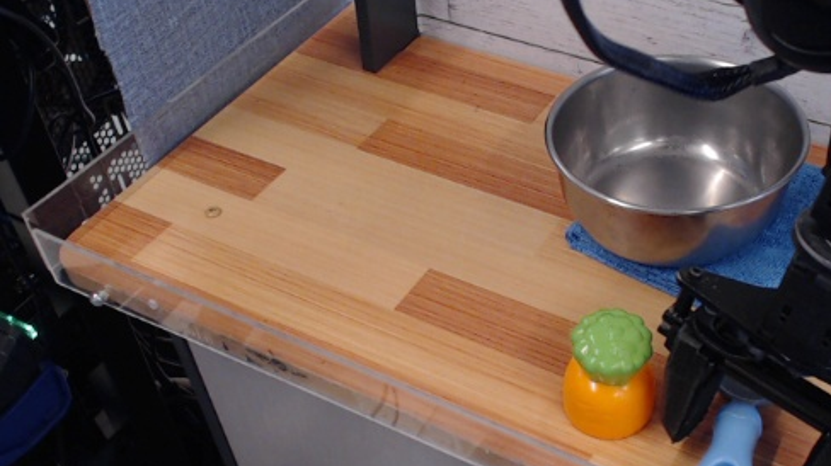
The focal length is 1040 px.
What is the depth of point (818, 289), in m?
0.340
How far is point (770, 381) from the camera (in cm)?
37.6
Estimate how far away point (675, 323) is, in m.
0.392
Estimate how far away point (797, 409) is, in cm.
37.4
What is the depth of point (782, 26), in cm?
23.8
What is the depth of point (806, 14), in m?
0.235
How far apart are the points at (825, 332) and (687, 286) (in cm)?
5.6
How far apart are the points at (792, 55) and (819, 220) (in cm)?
10.1
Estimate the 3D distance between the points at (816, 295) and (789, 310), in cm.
1.3
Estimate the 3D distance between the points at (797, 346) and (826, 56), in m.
0.140
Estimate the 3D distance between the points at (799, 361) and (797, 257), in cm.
3.9
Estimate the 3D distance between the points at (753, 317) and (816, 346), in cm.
2.8
